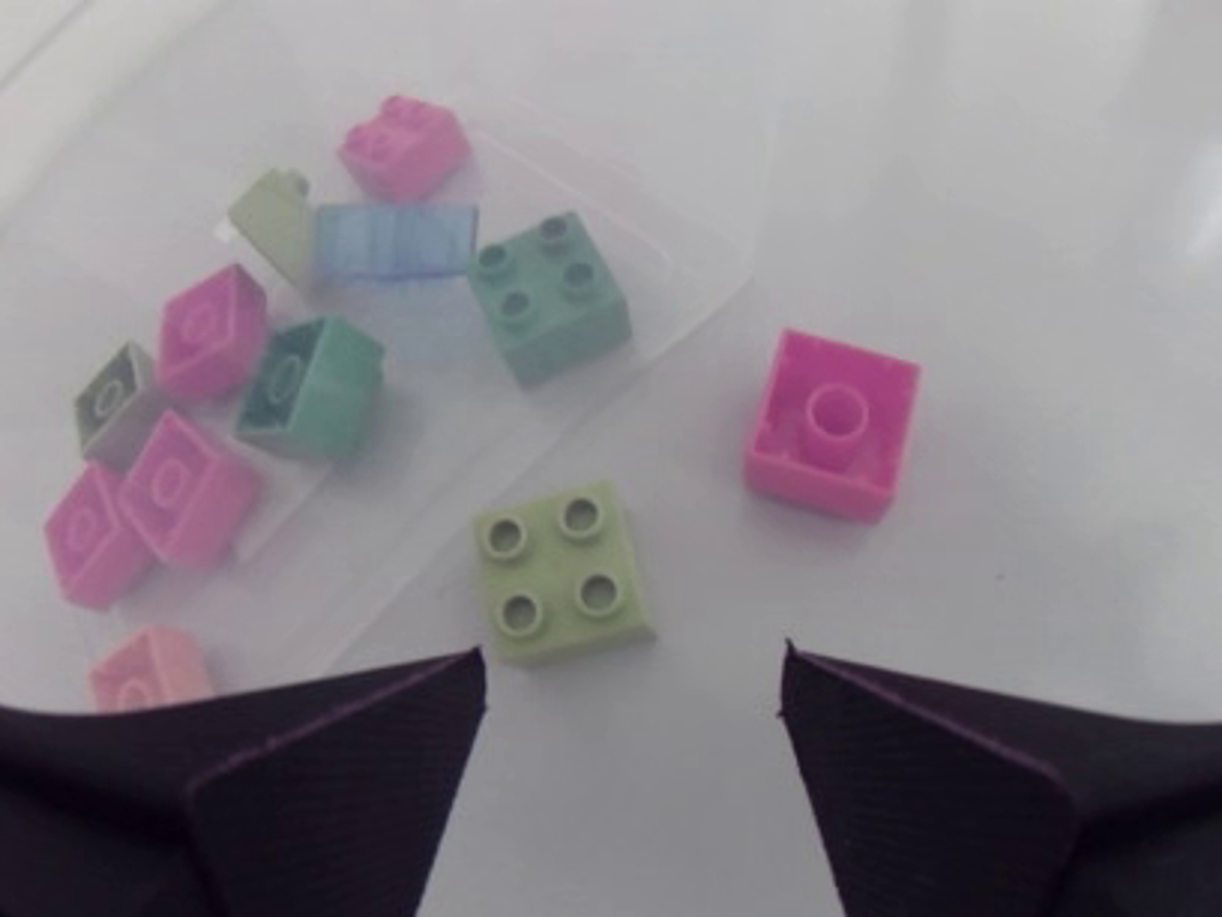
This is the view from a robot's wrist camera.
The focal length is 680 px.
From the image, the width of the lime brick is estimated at 31 mm.
